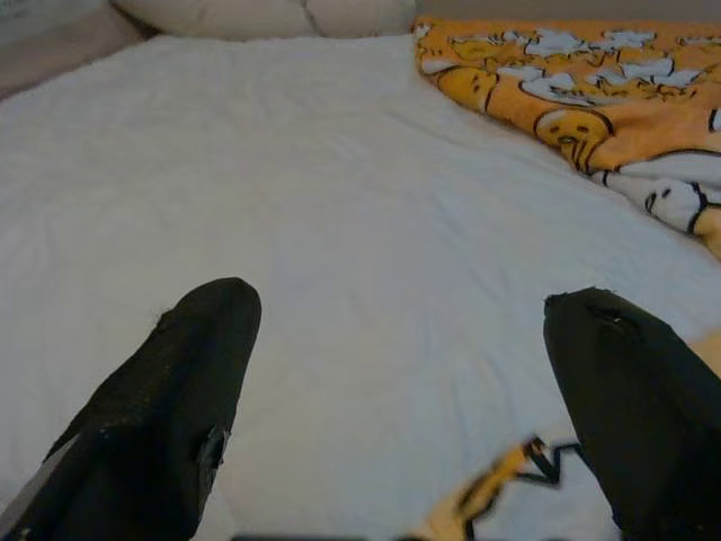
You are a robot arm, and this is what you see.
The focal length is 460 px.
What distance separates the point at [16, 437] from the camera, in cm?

30.1 cm

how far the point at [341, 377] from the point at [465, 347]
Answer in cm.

9.2 cm

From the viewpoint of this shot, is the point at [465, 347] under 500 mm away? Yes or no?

yes

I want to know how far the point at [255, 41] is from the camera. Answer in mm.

1073 mm

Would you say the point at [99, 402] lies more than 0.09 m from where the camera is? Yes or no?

no

